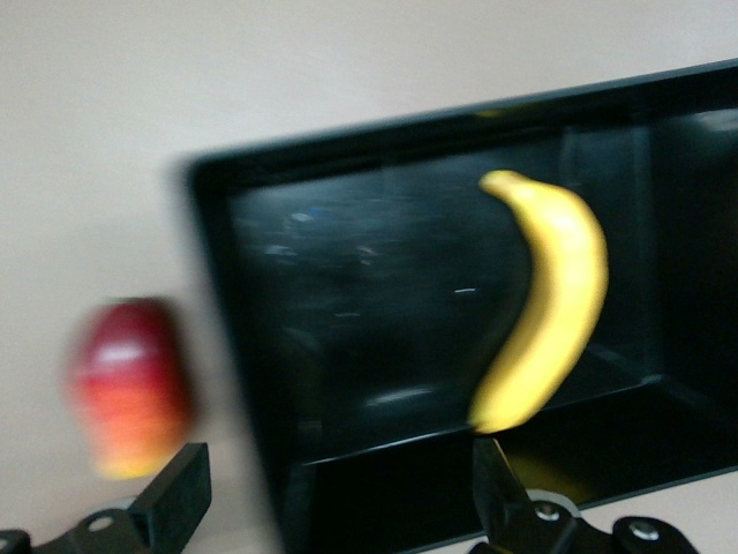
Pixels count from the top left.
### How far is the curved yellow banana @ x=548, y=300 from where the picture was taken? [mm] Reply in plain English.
Seen from the camera, the curved yellow banana @ x=548, y=300 lies at a depth of 307 millimeters.

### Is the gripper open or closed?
The gripper is open, with its two fingers spread well apart.

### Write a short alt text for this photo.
A banana lies in a black tray, with a blurry red and yellow fruit-like object on the pale surface beside it.

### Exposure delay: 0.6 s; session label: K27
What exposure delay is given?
The exposure delay given is 0.6 s.

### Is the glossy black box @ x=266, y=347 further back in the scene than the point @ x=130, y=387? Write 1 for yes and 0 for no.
1

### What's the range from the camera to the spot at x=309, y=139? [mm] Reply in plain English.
The camera is separated from the spot at x=309, y=139 by 226 millimeters.

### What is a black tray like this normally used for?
Holding or carrying things

